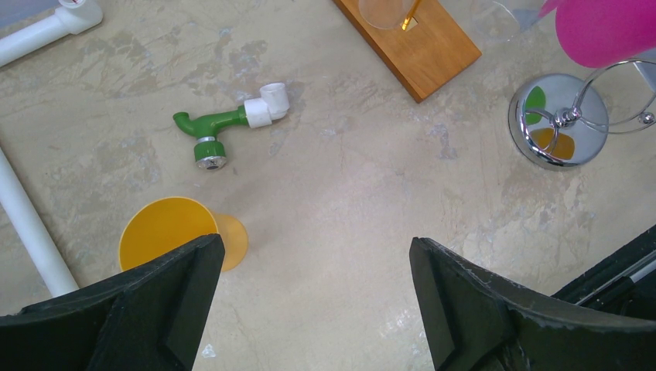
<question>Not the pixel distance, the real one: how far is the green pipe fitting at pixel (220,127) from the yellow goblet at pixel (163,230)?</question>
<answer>My estimate is 17.6 cm.</answer>
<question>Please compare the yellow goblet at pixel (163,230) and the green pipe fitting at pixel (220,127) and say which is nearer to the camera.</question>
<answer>That's the yellow goblet.</answer>
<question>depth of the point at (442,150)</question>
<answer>Somewhere near 48.0 cm.</answer>
